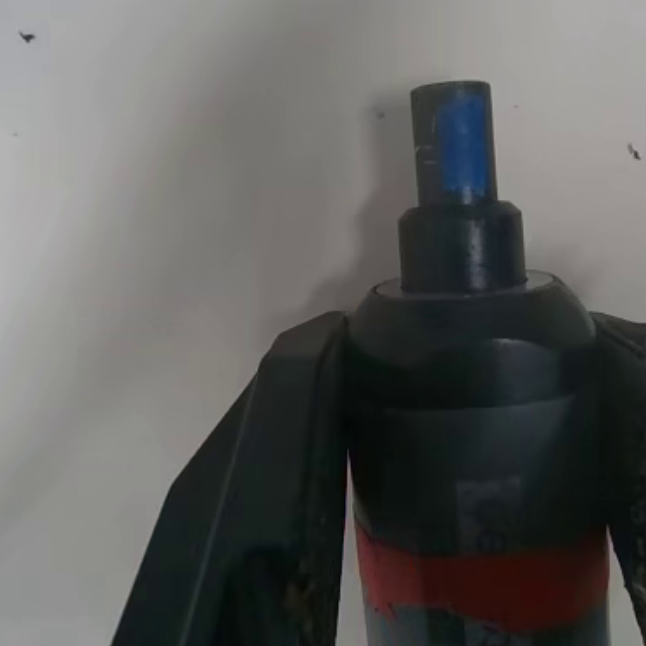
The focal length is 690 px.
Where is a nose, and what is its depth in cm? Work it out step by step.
Location: (456, 175)
Edges: (462, 82), (462, 292)
Apparent size = 292 − 82 = 210 px
Actual size ≈ 2.5 cm
Distance = focal length × actual size ÷ apparent size = 690 × 2.5 ÷ 210 = 8.2 cm
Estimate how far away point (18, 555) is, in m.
0.109
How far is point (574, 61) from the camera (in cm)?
10.1
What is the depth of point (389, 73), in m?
0.101
